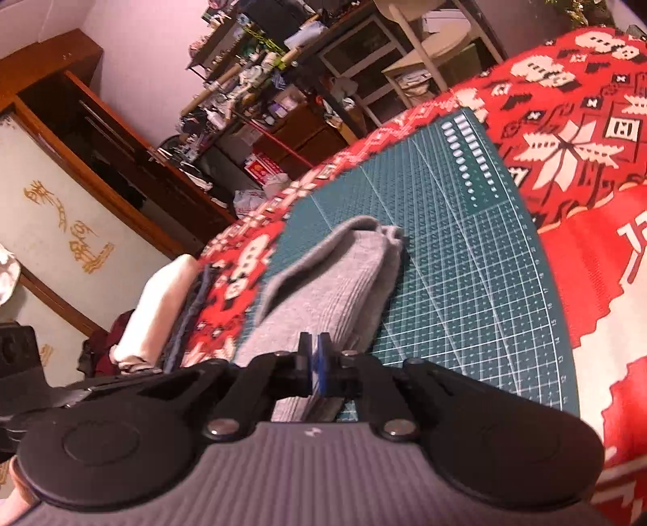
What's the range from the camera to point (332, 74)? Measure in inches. 63.5 inches
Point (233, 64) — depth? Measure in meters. 1.721 meters
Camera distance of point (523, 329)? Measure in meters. 0.123 meters
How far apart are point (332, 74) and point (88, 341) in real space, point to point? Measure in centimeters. 206.7 centimeters
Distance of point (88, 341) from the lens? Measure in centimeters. 117.0 centimeters
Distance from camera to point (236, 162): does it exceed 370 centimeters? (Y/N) N
